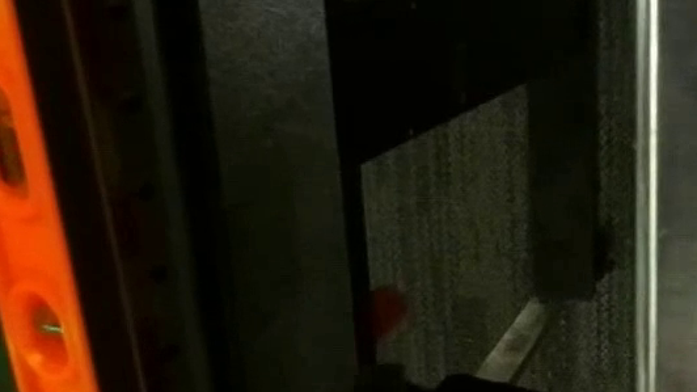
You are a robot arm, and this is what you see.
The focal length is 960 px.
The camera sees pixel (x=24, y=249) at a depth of 28.8cm.
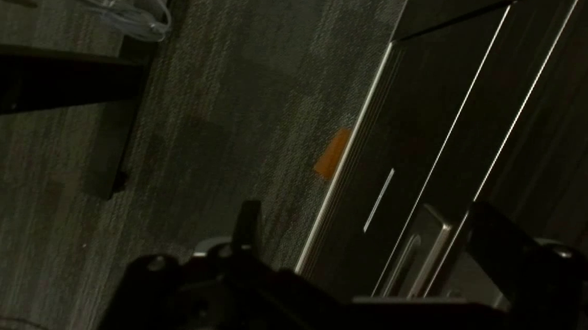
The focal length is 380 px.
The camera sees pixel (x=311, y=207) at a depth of 103.7cm.
